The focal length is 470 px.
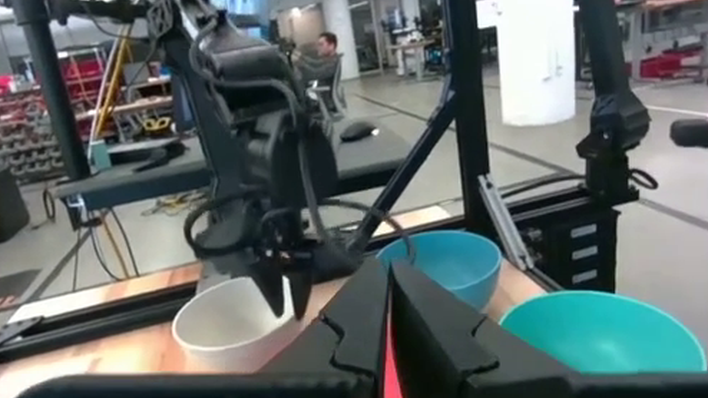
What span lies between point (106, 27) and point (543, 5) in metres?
3.446

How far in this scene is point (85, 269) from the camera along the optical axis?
301.7cm

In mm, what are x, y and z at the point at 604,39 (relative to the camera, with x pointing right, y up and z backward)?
(366, 234, -683)

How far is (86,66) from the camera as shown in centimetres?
440.5

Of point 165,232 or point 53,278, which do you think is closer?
point 53,278

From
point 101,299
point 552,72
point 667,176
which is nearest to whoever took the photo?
point 101,299

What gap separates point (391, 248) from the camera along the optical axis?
60.6 centimetres

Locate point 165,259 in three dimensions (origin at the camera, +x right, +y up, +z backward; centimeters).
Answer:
(-119.0, -38.4, -289.9)

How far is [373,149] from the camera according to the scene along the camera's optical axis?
44.33 inches

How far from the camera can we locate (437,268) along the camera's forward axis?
0.613 metres

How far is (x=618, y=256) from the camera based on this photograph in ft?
7.021

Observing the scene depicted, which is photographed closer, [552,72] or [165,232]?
[165,232]

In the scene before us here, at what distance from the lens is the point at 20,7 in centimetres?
86.9

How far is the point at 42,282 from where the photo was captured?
293.7 cm

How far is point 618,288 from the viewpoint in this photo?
1921 mm

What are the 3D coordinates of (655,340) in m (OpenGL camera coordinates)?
(0.249, -0.117, -0.386)

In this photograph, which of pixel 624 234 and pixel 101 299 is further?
pixel 624 234

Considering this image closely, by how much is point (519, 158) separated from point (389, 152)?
265.2cm

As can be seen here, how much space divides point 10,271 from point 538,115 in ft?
13.983

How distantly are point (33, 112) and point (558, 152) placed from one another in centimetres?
481.4

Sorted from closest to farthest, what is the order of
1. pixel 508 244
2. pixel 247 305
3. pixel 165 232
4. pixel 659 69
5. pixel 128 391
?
pixel 128 391
pixel 247 305
pixel 508 244
pixel 165 232
pixel 659 69

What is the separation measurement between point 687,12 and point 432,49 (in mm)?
2539

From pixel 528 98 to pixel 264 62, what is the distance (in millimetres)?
3926
